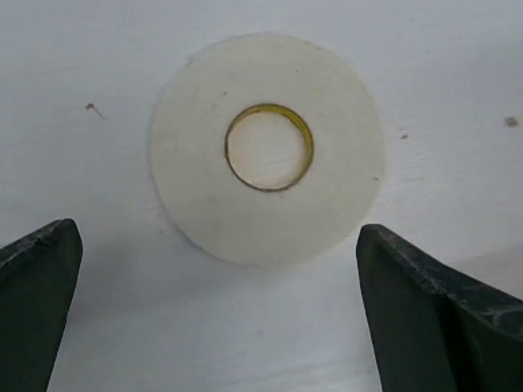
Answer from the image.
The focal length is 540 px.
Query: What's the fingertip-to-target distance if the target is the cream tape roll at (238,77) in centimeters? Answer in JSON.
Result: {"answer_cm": 12.2}
